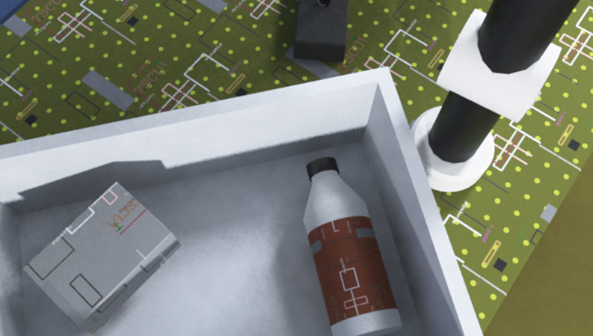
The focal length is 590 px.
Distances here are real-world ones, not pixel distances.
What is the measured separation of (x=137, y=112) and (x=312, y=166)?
207mm

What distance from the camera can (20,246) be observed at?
56.6cm

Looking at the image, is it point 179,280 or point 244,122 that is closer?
point 244,122

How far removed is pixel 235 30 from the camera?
67.2 centimetres

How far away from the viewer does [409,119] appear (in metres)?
0.63

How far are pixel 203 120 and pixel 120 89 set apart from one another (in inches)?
7.46

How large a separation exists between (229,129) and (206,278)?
146mm

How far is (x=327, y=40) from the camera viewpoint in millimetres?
626

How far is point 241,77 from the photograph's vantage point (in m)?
0.65

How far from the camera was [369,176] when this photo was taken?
23.58 inches

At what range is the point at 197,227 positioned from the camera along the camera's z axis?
0.57 meters

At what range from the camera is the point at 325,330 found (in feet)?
1.76

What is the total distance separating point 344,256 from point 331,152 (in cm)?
14.0

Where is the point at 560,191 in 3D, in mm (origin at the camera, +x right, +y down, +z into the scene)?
(268, 24, 597)

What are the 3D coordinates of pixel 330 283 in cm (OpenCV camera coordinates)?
(2.9, 9.9, 50.5)

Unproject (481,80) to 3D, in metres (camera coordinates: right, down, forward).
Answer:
(0.137, -0.065, 0.436)

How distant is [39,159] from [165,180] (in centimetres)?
13.0

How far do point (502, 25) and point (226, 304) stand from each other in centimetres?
33.8

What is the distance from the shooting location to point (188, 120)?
0.49m
